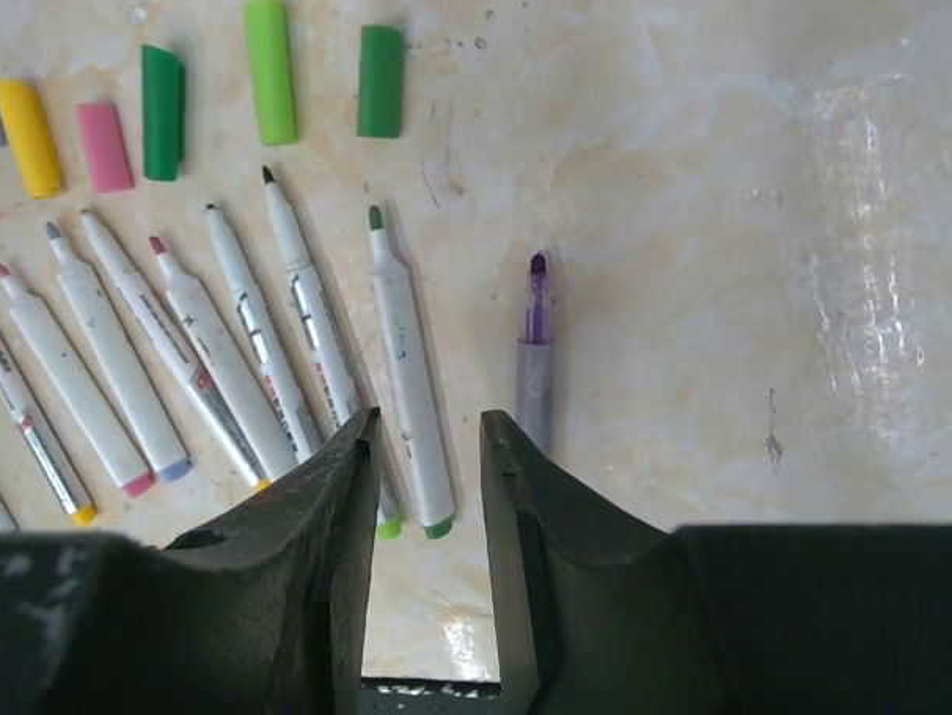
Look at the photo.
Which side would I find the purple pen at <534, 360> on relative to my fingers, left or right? The answer is right.
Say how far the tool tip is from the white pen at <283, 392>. About 8.7 centimeters straight-line.
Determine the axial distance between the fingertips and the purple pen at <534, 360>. Roughly 3.7 centimeters ahead of the tips.
